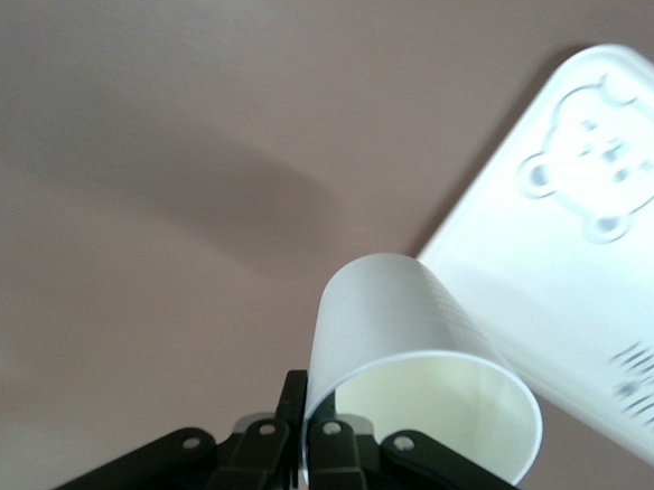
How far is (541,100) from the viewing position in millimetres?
284

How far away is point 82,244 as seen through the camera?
34.7 cm

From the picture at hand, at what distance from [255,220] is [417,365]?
17.9 cm

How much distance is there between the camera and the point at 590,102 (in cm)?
28.2

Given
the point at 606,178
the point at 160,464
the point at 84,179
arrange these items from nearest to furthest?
the point at 160,464 → the point at 606,178 → the point at 84,179

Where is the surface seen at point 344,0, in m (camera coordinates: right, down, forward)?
(0.011, -0.160, 0.282)

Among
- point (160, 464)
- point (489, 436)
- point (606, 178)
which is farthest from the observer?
point (606, 178)

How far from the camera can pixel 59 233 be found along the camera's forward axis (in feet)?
1.133

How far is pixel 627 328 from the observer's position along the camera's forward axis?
1.069 ft

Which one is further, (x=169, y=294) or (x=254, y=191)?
(x=169, y=294)

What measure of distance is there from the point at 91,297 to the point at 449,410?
0.307m

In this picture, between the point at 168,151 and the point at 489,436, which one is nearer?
the point at 489,436

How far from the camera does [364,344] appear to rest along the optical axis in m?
0.127

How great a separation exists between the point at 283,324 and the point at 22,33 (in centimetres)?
28.0

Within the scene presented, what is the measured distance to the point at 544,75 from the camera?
0.284 meters

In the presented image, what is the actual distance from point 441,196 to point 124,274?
255 mm

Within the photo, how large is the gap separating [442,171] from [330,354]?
0.678 feet

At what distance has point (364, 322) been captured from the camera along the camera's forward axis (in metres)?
0.140

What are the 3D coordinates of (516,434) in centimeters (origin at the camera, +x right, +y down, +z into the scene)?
(6.3, 6.3, 14.1)

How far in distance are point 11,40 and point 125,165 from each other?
11.0cm

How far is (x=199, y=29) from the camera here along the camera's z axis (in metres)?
0.295

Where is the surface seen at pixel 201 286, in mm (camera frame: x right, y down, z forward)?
(-100, 34, 348)
